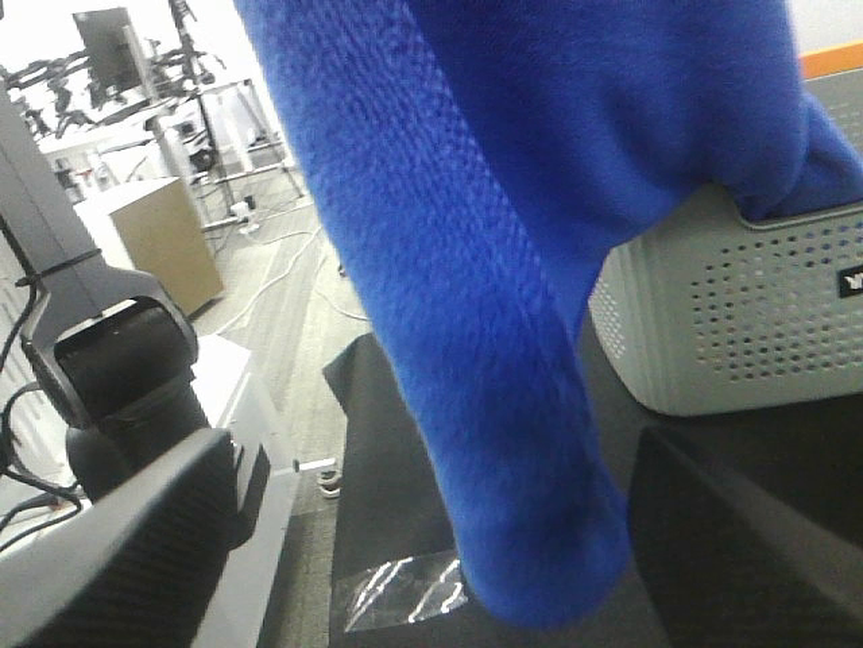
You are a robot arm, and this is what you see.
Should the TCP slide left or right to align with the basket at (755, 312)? right
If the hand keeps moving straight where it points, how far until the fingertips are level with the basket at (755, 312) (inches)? 9.3
